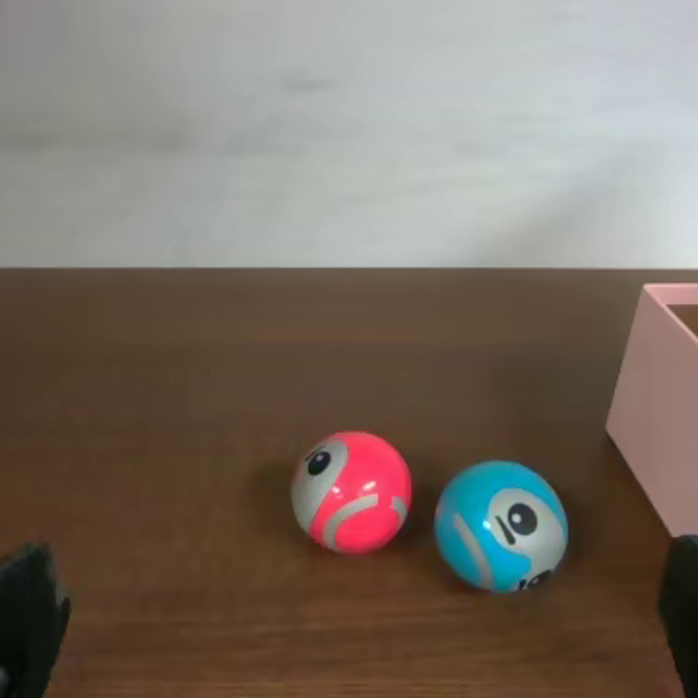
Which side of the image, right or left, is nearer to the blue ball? Right
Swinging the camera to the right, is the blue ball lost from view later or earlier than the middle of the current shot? Later
